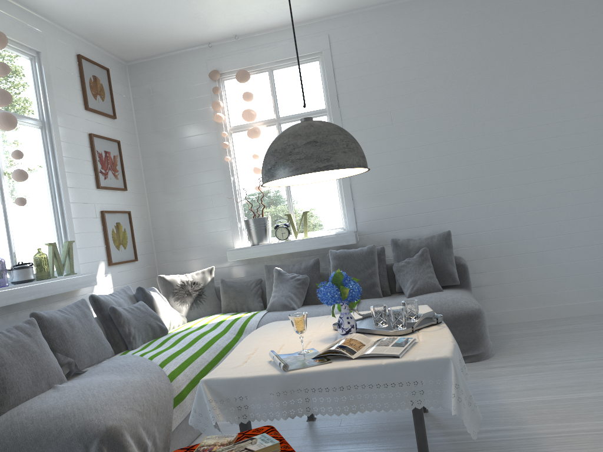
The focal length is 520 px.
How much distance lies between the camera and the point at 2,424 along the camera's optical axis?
2.90 metres

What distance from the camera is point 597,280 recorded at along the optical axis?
5.50 meters

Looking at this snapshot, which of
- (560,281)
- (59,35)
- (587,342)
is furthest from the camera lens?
(560,281)

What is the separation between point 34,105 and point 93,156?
0.81m

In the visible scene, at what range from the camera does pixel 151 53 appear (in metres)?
6.24

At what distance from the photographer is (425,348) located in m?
2.34

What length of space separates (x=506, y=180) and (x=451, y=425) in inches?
129

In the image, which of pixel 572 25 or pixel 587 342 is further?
pixel 572 25

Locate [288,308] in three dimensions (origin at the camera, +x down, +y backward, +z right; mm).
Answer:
(729, -5198, -126)

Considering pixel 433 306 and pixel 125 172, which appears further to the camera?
pixel 125 172

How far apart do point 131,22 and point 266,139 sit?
189 centimetres

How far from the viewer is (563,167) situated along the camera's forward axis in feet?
18.1

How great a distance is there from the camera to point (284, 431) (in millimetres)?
3506

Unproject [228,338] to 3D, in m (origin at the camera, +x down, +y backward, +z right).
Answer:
(0.92, -4.68, -0.66)

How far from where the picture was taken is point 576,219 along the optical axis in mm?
5519

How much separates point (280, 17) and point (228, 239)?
259 cm

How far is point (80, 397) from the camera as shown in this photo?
3043mm

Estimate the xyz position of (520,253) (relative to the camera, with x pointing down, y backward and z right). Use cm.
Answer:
(19, -564, 237)

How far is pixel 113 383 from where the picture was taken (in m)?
3.27

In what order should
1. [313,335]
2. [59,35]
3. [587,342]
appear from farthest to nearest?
[59,35] > [587,342] > [313,335]

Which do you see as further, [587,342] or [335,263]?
[335,263]

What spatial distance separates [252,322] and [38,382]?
82.7 inches

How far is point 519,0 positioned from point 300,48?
2.40m
